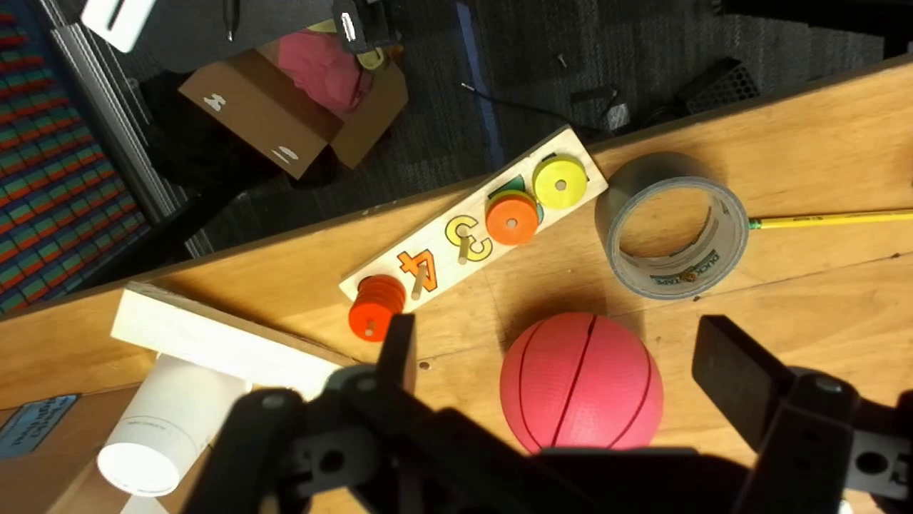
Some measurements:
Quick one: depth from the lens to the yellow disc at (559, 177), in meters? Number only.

0.354

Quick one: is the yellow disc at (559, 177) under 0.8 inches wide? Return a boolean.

false

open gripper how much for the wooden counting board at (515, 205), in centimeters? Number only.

5.4

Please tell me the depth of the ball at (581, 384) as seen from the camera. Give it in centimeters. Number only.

34.8

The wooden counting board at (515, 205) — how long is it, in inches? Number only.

7.0

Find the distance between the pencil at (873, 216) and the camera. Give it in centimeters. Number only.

37.4

